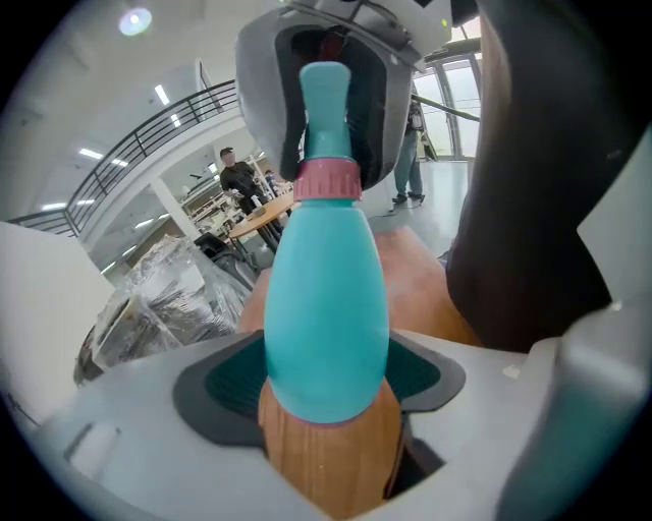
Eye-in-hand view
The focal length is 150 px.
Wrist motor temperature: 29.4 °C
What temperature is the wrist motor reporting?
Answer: 29.4 °C
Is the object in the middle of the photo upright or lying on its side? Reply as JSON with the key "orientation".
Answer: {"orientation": "upright"}
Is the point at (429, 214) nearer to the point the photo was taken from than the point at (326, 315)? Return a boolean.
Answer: false
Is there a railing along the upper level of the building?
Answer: Yes, a dark railing runs along the upper level.
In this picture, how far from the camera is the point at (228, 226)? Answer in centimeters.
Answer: 301 centimeters
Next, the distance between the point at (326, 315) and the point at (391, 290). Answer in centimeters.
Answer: 31 centimeters
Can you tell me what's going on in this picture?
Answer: A fisheye view shows a teal bottle-shaped object with a pink collar in front of the camera, inside a bright, white building with people and a railed upper level in the background.
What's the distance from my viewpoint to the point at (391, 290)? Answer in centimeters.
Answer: 33 centimeters
